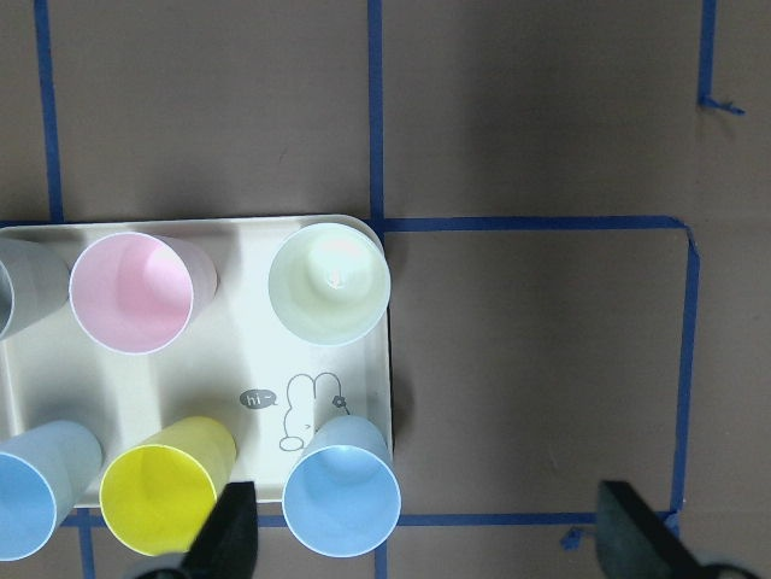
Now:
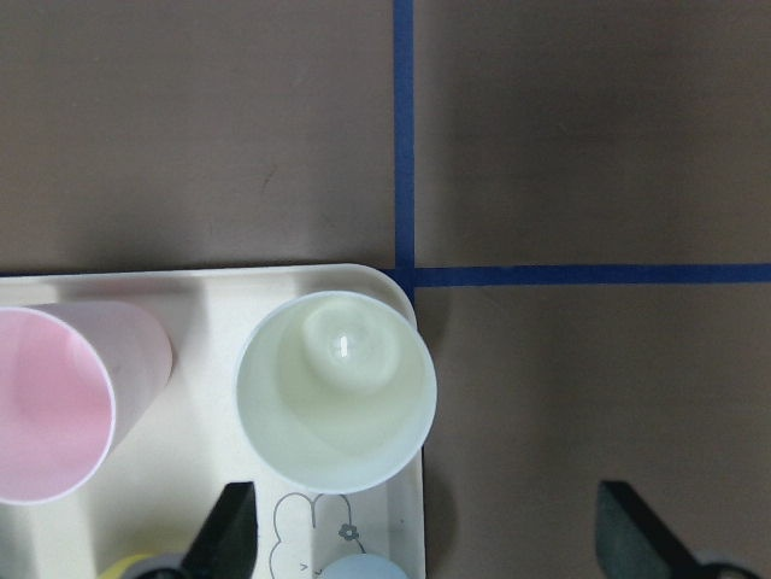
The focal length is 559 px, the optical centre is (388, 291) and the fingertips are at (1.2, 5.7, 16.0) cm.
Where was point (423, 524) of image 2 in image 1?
[390, 394]
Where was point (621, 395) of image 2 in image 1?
[527, 306]
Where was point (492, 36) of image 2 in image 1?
[437, 56]
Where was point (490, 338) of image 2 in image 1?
[437, 267]
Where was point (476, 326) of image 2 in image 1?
[426, 259]
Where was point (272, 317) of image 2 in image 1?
[289, 242]
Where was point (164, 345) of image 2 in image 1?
[211, 271]
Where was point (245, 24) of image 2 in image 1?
[265, 47]
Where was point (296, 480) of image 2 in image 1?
[304, 341]
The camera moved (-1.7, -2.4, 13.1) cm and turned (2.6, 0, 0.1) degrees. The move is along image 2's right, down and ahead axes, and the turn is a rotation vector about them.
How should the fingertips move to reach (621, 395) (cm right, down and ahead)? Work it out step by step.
Same point in image 1: (527, 306)
Lens distortion: small
Without the rotation = (527, 306) rotated by (-2.6, 0, -0.1) degrees = (527, 331)
Shift in x = 527 - 621 = -94 px
Pixels from centre = 527 - 388 = 139 px
Depth = (focal length * move right - pixels from centre * move ahead) / shift = (559 * (-1.7) - 139 * 13.1) / (-94) = (-950.3 - 1820.9) / (-94) = -2771.2 / (-94) = 29.5 cm
Right of the camera = (x - centre x) * depth / focal length = (621 - 388) * 29.5 / 559 = 12.3 cm
Down from the camera = (y - centre y) * depth / focal length = (395 - 291) * 29.5 / 559 = 5.5 cm
Offset = (right, down, depth) - fingertips = (12.3, 5.5, 29.5) - (1.2, 5.7, 16.0) = (11.1, -0.2, 13.5) cm
If I closed now, would that point be between the fingertips? no
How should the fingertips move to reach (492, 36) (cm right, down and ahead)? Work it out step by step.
Same point in image 1: (437, 56)
Lens distortion: small
Without the rotation = (437, 56) rotated by (-2.6, 0, -0.1) degrees = (436, 85)
Shift in x = 436 - 492 = -56 px
Pixels from centre = 436 - 388 = 48 px
Depth = (focal length * move right - pixels from centre * move ahead) / shift = (559 * (-1.7) - 48 * 13.1) / (-56) = (-950.3 - 628.8) / (-56) = -1579.1 / (-56) = 28.2 cm
Right of the camera = (x - centre x) * depth / focal length = (492 - 388) * 28.2 / 559 = 5.2 cm
Down from the camera = (y - centre y) * depth / focal length = (36 - 291) * 28.2 / 559 = -12.9 cm
Offset = (right, down, depth) - fingertips = (5.2, -12.9, 28.2) - (1.2, 5.7, 16.0) = (4.0, -18.6, 12.2) cm
If I closed now, would that point be between the fingertips? no
